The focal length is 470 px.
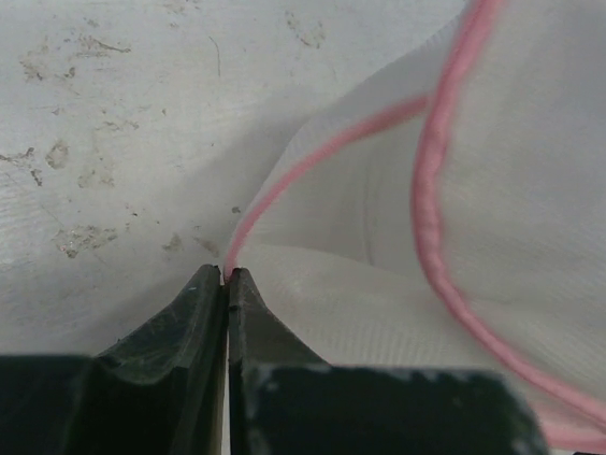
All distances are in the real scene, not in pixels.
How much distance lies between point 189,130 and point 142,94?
0.024 meters

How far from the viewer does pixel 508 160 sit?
14.7 cm

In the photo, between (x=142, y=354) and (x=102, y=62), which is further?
(x=102, y=62)

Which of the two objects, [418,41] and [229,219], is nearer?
[229,219]

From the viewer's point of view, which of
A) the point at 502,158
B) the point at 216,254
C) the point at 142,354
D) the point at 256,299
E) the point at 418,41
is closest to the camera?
the point at 142,354

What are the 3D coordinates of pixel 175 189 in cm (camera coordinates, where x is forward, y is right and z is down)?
(18.7, -5.3, -1.6)

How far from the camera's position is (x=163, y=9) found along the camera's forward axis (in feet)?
0.623

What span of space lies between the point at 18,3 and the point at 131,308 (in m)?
0.120

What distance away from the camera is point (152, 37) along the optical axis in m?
0.186

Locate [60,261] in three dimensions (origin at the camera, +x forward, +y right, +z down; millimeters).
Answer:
(157, -87, 12)

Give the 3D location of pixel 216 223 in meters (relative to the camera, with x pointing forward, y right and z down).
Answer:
(0.197, -0.038, -0.002)

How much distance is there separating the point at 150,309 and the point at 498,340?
0.425 ft

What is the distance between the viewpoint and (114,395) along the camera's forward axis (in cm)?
4.0

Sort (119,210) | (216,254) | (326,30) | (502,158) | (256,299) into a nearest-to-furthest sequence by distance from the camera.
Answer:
(256,299) < (502,158) < (119,210) < (216,254) < (326,30)

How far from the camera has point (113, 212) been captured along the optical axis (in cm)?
17.0

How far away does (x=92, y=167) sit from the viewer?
0.167 m

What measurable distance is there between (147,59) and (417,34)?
0.577 feet

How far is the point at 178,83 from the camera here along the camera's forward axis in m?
0.191

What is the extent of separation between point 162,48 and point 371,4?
5.32 inches

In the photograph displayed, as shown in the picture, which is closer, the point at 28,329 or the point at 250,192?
the point at 28,329

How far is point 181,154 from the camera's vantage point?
189mm

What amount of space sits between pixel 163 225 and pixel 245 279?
69mm

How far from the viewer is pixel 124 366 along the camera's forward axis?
6.9cm
